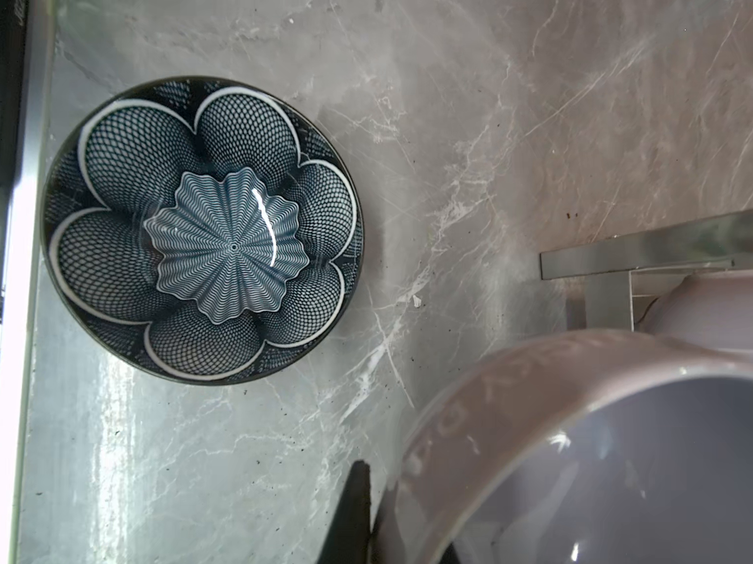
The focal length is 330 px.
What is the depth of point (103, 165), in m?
0.128
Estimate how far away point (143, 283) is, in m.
0.147
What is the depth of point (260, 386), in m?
0.188
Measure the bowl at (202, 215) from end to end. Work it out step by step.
True size: about 11.3 cm
Edges: (189, 382), (215, 78)
Apparent size = sqrt((215 - 189)^2 + (382 - 78)^2) = 305 px
